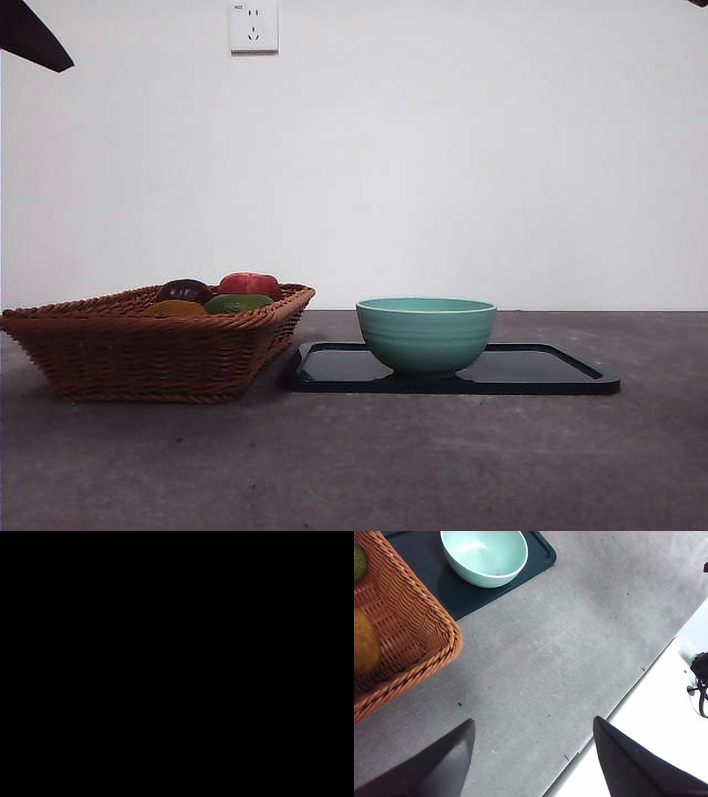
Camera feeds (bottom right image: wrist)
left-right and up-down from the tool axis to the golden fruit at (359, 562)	Left: 0.200 meters, up: 0.080 meters.
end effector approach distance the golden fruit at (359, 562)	0.200 meters.
